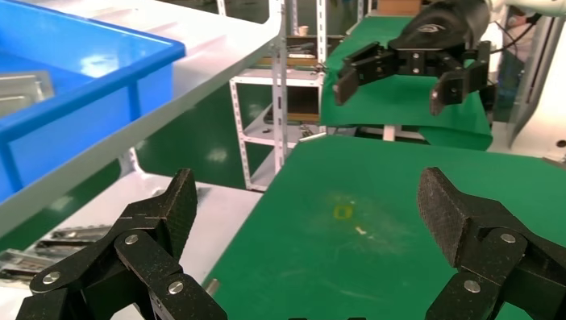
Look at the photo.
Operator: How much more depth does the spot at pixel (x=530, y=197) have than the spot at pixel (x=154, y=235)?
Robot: 53.9 cm
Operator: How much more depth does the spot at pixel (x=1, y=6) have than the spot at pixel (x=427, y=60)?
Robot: 8.0 cm
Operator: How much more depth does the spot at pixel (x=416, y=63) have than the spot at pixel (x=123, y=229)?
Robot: 23.3 cm
